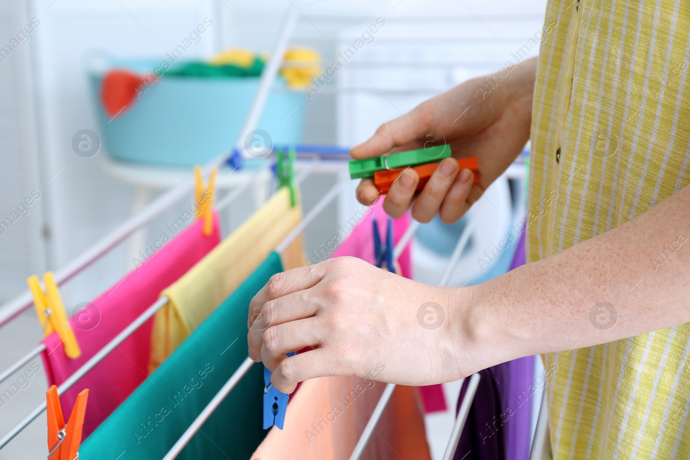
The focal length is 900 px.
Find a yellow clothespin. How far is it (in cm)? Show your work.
Pixel: (53, 313)
Endpoints: (34, 274), (74, 358)
Size in pixels = √((74 − 34)² + (358 − 274)²) = 93 px
Actual size ≈ 6.8 cm
Distance from the camera = focal length × actual size ÷ size in pixels = 900 × 6.8 ÷ 93 = 65.8 cm
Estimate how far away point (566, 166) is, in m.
0.579
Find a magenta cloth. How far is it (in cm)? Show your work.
Pixel: (116, 320)
Endpoints: (64, 411), (215, 215)
Size in pixels = √((215 − 64)² + (411 − 215)²) = 247 px
Actual size ≈ 19.8 cm
Distance from the camera = focal length × actual size ÷ size in pixels = 900 × 19.8 ÷ 247 = 72.1 cm
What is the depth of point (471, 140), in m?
0.762
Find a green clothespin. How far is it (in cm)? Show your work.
Pixel: (397, 161)
Endpoints: (350, 170), (450, 149)
Size in pixels = √((450 − 350)² + (170 − 149)²) = 102 px
Actual size ≈ 7.8 cm
Distance from the camera = focal length × actual size ÷ size in pixels = 900 × 7.8 ÷ 102 = 68.8 cm
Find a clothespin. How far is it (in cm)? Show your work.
Pixel: (422, 173)
Endpoints: (374, 181), (478, 166)
Size in pixels = √((478 − 374)² + (181 − 166)²) = 105 px
Actual size ≈ 8.1 cm
Distance from the camera = focal length × actual size ÷ size in pixels = 900 × 8.1 ÷ 105 = 69.4 cm
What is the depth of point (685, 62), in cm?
53.2
